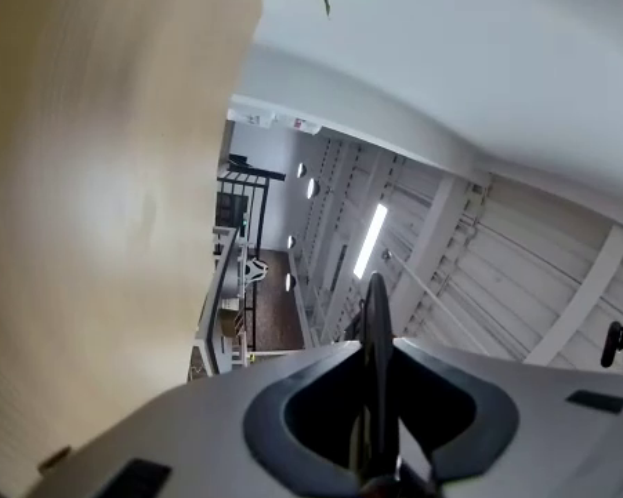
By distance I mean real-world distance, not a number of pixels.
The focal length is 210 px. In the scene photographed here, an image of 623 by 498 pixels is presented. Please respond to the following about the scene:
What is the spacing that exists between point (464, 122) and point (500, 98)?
0.467 meters

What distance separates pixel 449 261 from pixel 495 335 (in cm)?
99.7

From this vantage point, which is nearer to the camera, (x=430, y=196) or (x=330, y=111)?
(x=330, y=111)

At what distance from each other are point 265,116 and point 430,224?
198.3 centimetres

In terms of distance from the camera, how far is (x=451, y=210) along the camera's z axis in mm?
1875

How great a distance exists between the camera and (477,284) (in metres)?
1.722

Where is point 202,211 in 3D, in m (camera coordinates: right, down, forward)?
(-0.343, -0.110, 0.643)

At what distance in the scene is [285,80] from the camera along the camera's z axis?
95.8 centimetres

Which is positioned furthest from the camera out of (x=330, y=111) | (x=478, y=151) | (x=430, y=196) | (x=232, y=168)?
(x=232, y=168)

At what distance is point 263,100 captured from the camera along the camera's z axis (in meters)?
1.012

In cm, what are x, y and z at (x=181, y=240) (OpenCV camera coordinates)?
(-32.0, -1.7, 50.1)

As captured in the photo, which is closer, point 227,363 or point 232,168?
point 227,363

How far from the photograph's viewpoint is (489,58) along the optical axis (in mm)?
292

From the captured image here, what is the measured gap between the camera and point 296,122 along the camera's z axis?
1782mm

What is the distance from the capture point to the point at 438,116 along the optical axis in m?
0.963

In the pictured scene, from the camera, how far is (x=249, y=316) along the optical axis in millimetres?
4808

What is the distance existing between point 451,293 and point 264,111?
2.709 metres

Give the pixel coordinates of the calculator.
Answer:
[376, 319]
